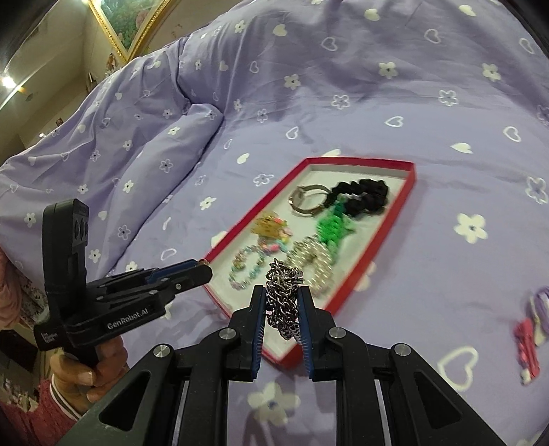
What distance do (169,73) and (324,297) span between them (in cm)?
100.0

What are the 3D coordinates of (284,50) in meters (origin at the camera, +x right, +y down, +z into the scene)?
(0.021, -0.435, 0.420)

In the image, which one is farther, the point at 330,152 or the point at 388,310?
the point at 330,152

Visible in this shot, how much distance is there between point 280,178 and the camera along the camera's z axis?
416 mm

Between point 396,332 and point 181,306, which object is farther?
point 181,306

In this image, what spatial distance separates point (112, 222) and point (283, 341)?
24.70 inches

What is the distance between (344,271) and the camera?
21.7 cm

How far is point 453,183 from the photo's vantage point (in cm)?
20.9

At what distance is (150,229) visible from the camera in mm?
542

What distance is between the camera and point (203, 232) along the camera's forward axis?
1.339ft

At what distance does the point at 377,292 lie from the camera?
18.1 cm

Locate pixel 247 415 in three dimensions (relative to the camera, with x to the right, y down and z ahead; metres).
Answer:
(-0.024, 0.161, 0.130)

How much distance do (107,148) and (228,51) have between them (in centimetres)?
54.4

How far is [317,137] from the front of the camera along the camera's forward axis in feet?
1.42

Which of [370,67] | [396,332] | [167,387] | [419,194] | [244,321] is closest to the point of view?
[167,387]

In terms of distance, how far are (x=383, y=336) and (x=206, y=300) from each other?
0.23 metres

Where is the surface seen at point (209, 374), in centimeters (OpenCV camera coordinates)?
(-2.0, 4.5, 5.2)

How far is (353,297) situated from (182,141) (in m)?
0.69

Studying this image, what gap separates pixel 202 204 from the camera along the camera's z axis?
0.49m

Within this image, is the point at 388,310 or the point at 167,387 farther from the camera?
the point at 388,310

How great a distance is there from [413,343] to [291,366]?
0.350 feet

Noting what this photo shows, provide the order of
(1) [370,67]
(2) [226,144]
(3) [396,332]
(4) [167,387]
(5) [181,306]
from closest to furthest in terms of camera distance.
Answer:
(4) [167,387], (3) [396,332], (5) [181,306], (1) [370,67], (2) [226,144]

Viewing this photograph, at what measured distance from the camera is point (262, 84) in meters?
0.52
